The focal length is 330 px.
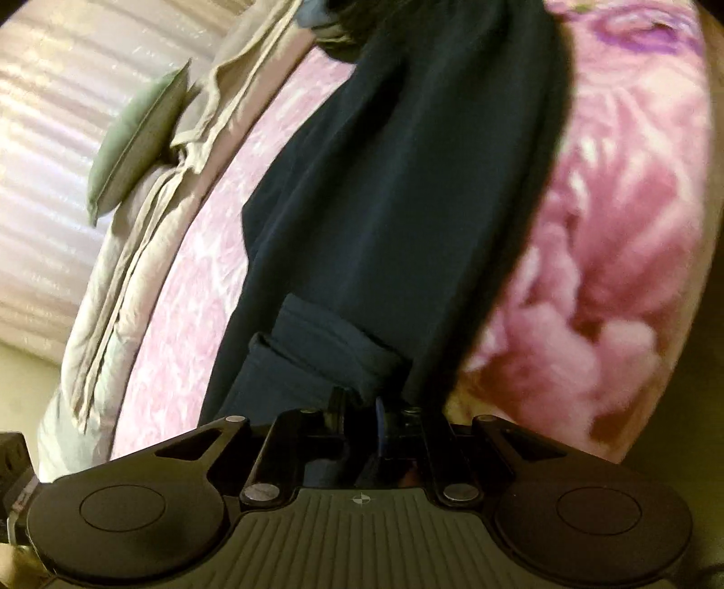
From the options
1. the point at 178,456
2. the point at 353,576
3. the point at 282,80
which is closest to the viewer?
the point at 353,576

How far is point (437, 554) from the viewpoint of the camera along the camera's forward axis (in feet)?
0.130

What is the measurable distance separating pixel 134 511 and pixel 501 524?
6.3cm

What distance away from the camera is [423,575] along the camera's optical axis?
3.6 centimetres

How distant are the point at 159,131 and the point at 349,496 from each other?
80.3 cm

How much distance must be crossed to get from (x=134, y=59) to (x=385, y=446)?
175.4 cm

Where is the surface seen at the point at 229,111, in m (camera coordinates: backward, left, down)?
(-0.584, 0.254, -0.415)

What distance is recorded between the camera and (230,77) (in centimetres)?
56.3

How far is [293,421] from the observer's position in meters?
0.086

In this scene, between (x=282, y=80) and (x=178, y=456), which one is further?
(x=282, y=80)

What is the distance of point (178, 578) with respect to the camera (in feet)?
0.106

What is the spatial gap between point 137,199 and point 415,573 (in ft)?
2.687

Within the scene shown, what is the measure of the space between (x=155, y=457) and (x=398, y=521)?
0.174 feet

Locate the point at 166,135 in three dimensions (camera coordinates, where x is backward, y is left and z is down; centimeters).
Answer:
(-60.9, 41.9, -39.9)

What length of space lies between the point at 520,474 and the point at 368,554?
0.115 feet

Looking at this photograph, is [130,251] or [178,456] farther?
[130,251]

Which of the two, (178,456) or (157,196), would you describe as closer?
(178,456)

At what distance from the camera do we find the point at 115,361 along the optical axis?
2.040ft

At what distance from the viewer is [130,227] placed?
637 millimetres

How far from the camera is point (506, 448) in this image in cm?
6.7

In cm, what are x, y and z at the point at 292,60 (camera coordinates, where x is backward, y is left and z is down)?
(-56.1, 12.4, -52.8)

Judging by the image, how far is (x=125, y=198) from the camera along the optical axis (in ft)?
2.057

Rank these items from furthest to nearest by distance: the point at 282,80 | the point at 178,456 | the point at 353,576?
the point at 282,80 → the point at 178,456 → the point at 353,576
